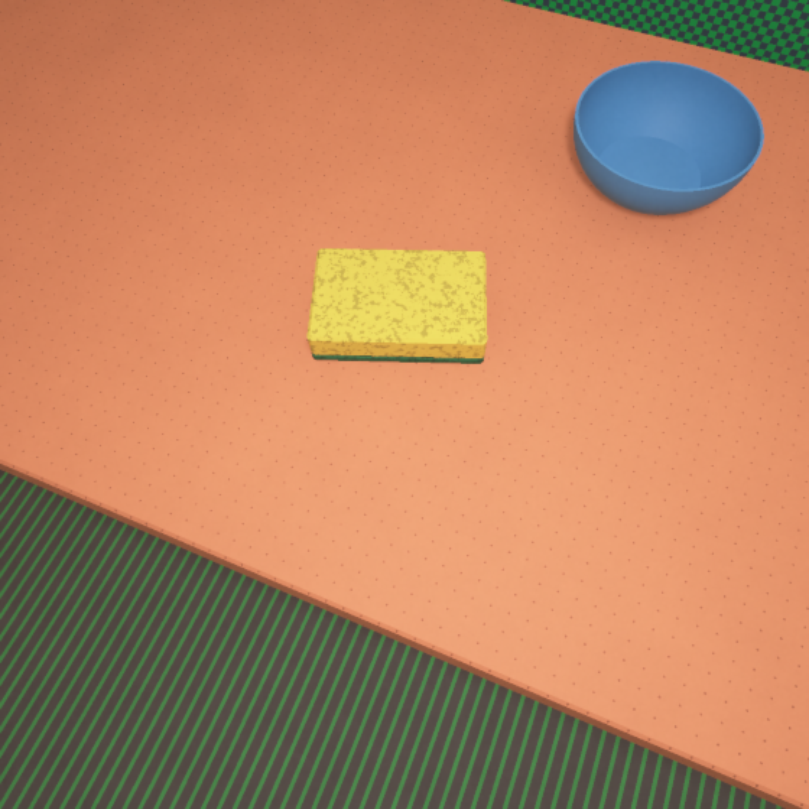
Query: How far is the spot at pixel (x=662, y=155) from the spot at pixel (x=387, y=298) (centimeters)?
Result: 24.1 cm
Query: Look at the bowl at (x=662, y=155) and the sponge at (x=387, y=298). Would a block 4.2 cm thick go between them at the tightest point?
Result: yep
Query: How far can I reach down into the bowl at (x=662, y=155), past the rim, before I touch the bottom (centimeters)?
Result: 4.4 cm
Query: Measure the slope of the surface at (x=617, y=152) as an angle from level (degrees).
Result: 0°
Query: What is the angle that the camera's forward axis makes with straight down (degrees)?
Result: 27°
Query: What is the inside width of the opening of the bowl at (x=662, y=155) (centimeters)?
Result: 11.7 cm
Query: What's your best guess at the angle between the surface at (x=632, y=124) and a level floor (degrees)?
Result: 46°
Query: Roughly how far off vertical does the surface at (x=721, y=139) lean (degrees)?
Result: 32°
